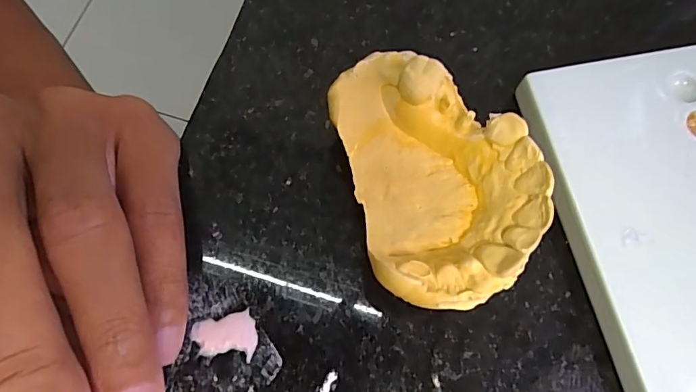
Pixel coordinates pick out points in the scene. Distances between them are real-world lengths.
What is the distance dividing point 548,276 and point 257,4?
0.137 meters

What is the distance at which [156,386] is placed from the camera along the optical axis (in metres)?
0.111

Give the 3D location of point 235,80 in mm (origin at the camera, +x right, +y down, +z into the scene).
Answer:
(-39, -40, 163)

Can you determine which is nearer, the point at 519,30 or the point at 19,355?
the point at 19,355

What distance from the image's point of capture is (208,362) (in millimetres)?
134

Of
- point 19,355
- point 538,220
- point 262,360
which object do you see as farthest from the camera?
point 262,360

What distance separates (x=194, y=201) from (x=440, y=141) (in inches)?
3.06

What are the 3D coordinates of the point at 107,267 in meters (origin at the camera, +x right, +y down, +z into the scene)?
(-0.052, 0.015, 0.103)

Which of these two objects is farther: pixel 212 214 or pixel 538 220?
pixel 212 214

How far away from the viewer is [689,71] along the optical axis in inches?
6.20

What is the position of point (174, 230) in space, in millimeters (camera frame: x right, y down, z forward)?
(-47, 9, 130)

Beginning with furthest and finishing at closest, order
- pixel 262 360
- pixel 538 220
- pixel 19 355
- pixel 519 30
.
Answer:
pixel 519 30 → pixel 262 360 → pixel 538 220 → pixel 19 355

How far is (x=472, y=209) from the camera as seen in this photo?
0.428ft

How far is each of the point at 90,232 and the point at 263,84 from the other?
8.2cm

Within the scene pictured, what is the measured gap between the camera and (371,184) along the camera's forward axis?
0.461ft

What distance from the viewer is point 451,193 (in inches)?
5.23

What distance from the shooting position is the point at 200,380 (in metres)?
0.133

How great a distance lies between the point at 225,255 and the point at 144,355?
0.042m

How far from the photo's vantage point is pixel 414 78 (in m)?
0.126

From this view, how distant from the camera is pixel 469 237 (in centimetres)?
12.7

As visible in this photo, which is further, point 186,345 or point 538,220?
point 186,345

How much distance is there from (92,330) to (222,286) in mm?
44
